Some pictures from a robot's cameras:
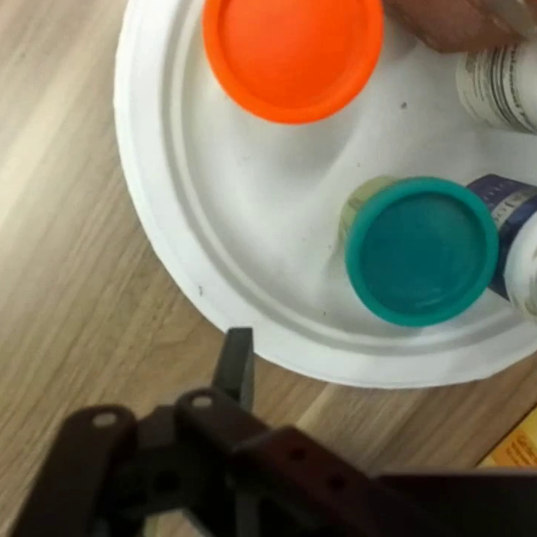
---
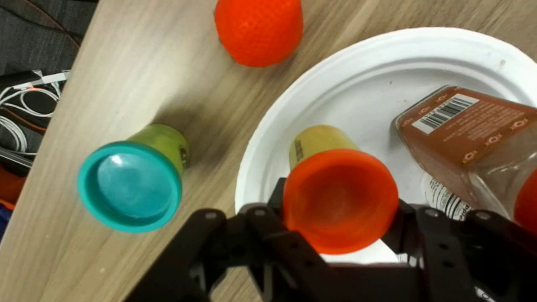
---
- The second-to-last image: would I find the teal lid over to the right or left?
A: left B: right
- B
